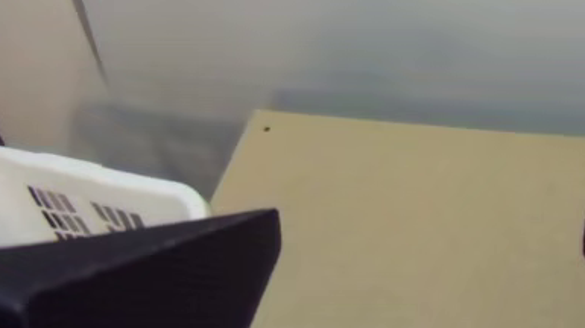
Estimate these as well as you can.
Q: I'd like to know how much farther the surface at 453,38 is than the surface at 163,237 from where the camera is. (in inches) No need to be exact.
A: 19
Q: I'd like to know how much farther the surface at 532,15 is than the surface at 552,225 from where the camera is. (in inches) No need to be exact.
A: 4
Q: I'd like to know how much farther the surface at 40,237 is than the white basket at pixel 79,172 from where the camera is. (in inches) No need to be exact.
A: 5
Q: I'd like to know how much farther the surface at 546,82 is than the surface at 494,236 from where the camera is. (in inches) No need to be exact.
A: 6
